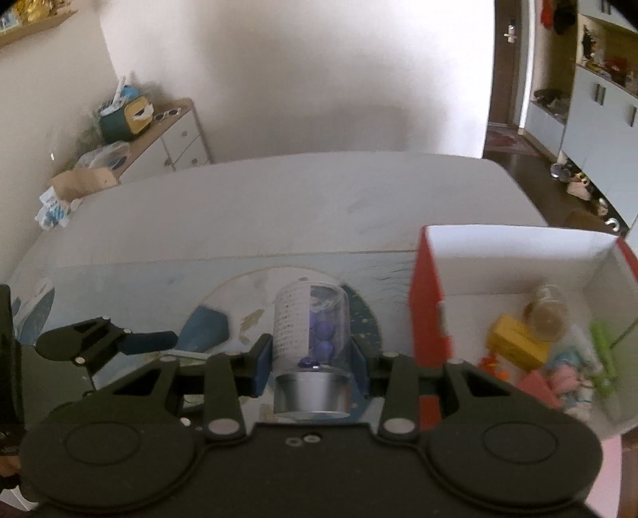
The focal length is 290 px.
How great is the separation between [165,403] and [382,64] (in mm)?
1160

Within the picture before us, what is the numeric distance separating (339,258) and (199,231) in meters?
0.228

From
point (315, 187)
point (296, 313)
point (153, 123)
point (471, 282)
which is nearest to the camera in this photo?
point (296, 313)

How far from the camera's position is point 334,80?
0.929 meters

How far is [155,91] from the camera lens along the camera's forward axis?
36.90 inches

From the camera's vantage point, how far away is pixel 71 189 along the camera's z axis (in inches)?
25.11

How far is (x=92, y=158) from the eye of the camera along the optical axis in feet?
2.070

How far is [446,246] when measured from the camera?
0.831 ft

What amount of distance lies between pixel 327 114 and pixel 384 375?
3.755 ft

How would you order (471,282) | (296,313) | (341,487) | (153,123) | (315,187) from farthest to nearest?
(153,123), (315,187), (471,282), (296,313), (341,487)

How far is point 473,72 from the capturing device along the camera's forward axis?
818mm

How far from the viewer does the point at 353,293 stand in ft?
1.077

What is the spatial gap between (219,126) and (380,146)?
0.666m

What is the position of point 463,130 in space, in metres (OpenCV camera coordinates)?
(0.627, -0.593, 1.018)

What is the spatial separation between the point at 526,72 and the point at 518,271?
2.659 metres

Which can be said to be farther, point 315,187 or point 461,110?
point 461,110

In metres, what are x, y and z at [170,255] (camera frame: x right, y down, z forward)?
(-0.215, -0.027, 0.417)

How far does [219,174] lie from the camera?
1.818 ft

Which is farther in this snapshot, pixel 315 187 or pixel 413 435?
pixel 315 187

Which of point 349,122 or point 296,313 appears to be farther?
point 349,122

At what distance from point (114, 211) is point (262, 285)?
0.458m

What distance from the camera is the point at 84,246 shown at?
0.487 metres

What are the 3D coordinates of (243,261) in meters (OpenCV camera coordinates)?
(-0.090, -0.015, 0.384)
